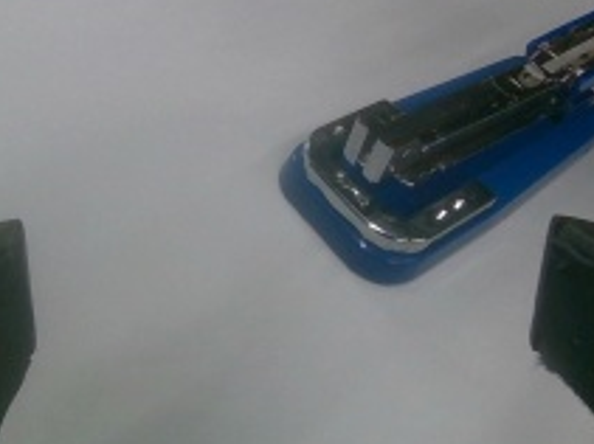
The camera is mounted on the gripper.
The vector from the point at [229, 7] to the stapler at pixel [449, 161] has a length of thirteen centimetres.
distance from the point at [313, 220] to the point at [457, 153] is roughly five centimetres
From the lens, the stapler at pixel [449, 161] is about twenty centimetres away.
The point at [229, 7] lies at roughly twenty-seven centimetres from the camera.
The distance from the point at [232, 355] to the point at [432, 161] is eight centimetres.
The z-distance from the camera to the point at [313, 220] is twenty centimetres.
Seen from the camera, the point at [409, 245] lies at a depth of nineteen centimetres.
Comparing how far the point at [232, 355] and the point at [457, 153] are from the camera, the farther is the point at [457, 153].
